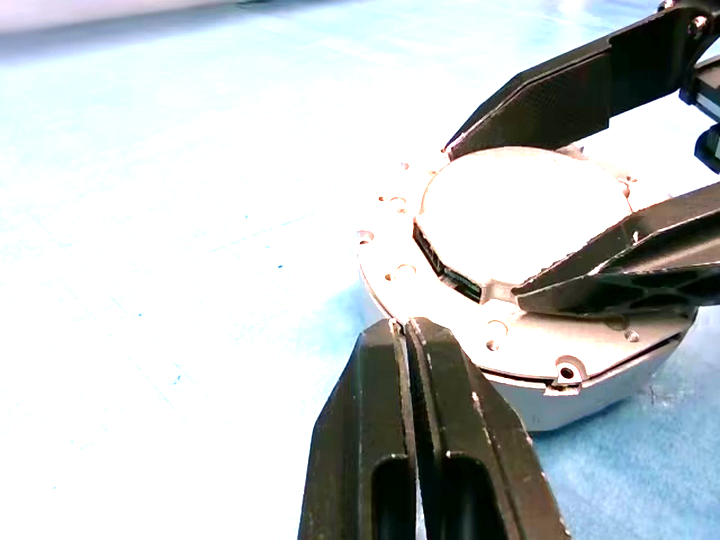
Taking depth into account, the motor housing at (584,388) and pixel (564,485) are 0.03 m apart.
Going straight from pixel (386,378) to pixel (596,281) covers 0.06 m.
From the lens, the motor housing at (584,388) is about 0.10 m away.
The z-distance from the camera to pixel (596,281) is 0.10 m.
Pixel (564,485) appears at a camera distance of 0.12 m.
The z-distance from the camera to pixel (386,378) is 0.07 m.
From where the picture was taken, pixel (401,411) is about 0.07 m away.
